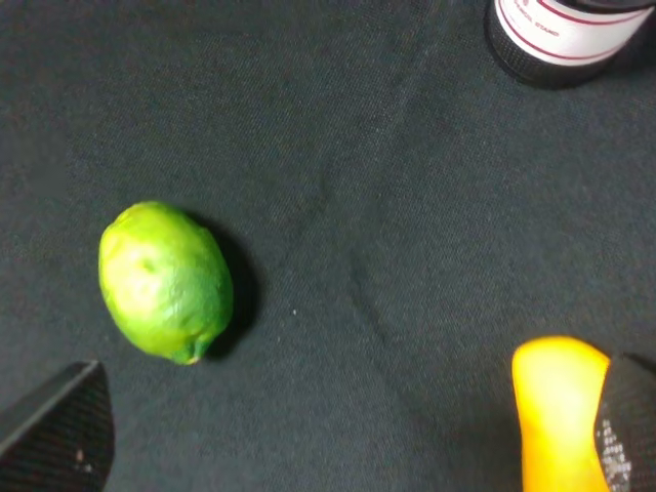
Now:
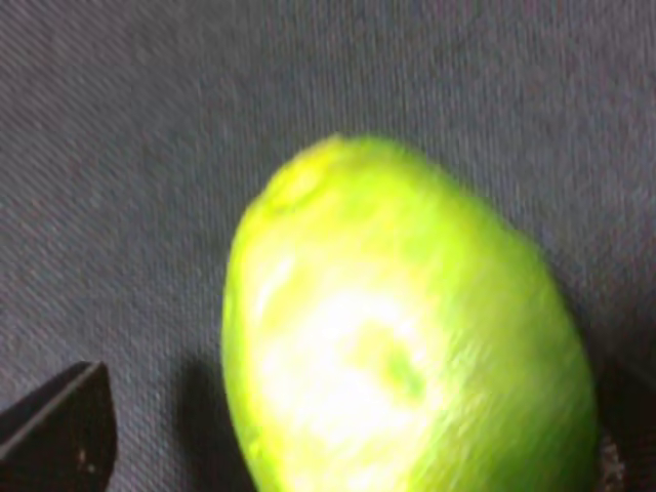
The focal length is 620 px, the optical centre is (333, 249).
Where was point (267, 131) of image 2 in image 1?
[61, 208]
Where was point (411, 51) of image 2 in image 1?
[109, 160]
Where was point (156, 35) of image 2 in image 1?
[6, 186]
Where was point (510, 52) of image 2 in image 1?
[148, 148]
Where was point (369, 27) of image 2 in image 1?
[90, 155]
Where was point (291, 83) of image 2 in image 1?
[66, 187]
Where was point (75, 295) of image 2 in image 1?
[1, 299]
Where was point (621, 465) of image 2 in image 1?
on the gripper
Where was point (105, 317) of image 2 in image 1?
[16, 303]
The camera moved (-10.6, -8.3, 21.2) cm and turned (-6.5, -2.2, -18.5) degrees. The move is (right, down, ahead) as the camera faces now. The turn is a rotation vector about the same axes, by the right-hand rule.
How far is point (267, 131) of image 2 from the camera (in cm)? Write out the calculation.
Same point in image 1: (61, 208)
Lens distortion: small
Corrected for the turn = (61, 208) rotated by (6.5, 2.2, 18.5) degrees = (121, 57)
Shift in x = 121 - 267 = -146 px
Pixels from centre = 121 - 333 = -212 px
Depth = (focal length · move right - pixels from centre · move ahead) / shift = (620 · (-10.6) - (-212) · 21.2) / (-146) = (-6572 - (-4494.4)) / (-146) = -2077.6 / (-146) = 14.2 cm
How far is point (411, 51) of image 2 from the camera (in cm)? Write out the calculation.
Same point in image 1: (109, 160)
Lens distortion: small
Corrected for the turn = (109, 160) rotated by (6.5, 2.2, 18.5) degrees = (181, 25)
Shift in x = 181 - 411 = -230 px
Pixels from centre = 181 - 333 = -152 px
Depth = (focal length · move right - pixels from centre · move ahead) / shift = (620 · (-10.6) - (-152) · 21.2) / (-230) = (-6572 - (-3222.4)) / (-230) = -3349.6 / (-230) = 14.6 cm
